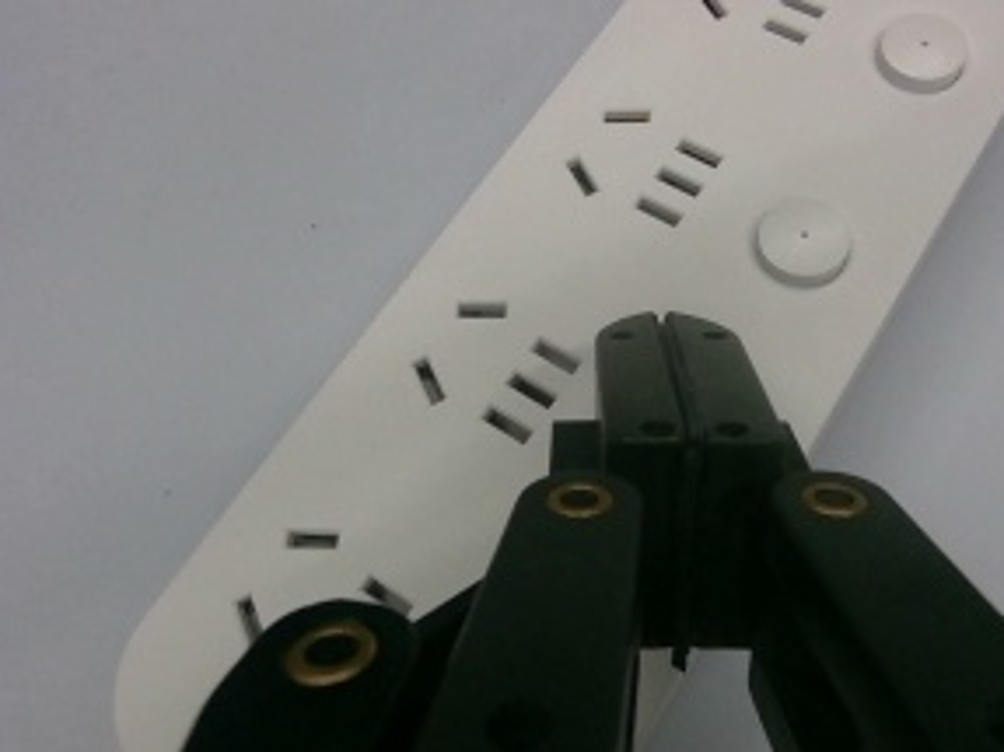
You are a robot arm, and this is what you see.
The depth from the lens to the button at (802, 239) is 0.12 m.
